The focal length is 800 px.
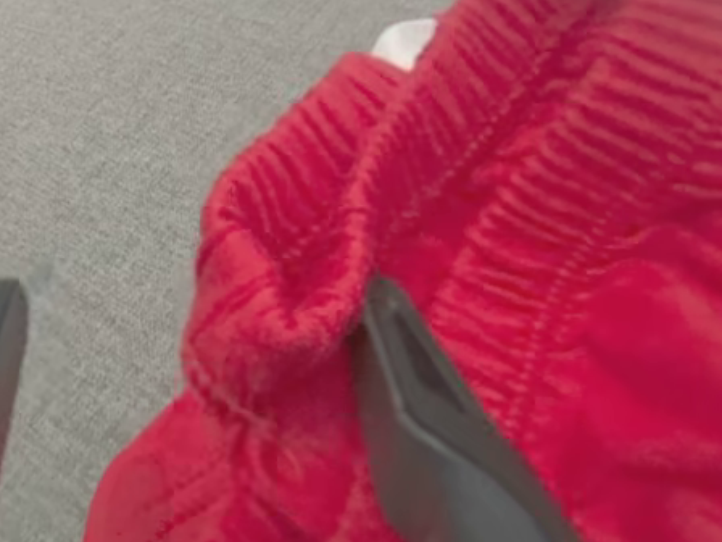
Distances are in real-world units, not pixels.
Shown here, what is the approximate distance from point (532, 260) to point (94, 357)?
0.280ft

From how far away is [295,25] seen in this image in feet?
0.691

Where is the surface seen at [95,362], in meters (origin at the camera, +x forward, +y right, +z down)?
(0.152, -0.052, 0.018)

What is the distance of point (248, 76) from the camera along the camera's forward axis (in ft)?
0.654

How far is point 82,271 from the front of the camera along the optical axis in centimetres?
16.6

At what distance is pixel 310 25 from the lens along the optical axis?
209 mm

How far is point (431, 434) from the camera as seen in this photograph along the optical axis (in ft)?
0.272

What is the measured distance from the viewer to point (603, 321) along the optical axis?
121mm

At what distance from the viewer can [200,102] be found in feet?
0.643

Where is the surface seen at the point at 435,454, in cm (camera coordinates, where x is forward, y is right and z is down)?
(8.1, 0.7, 1.8)

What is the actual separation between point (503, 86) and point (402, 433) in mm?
52

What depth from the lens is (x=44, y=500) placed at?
13.7cm

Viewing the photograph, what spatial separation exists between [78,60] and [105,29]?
0.048 feet

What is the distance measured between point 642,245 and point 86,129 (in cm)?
13.6

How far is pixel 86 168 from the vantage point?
0.612 feet

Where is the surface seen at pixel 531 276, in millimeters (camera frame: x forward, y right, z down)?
(119, 23, 1)
